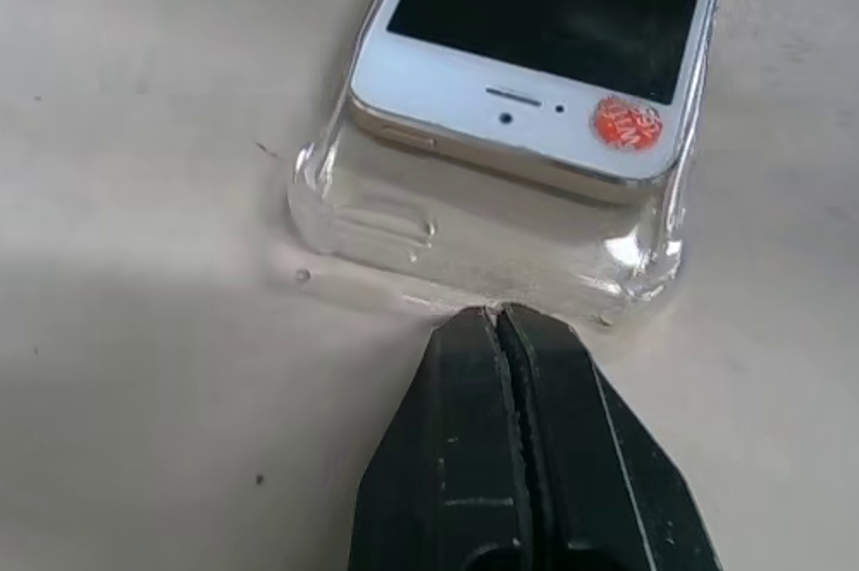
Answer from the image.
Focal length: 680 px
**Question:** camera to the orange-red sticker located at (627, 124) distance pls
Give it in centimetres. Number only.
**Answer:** 10.9

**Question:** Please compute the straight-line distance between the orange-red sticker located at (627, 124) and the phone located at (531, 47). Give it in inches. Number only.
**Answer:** 0.9

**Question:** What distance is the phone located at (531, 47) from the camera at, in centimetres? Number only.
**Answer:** 11.6

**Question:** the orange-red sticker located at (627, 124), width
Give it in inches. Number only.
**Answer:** 0.4

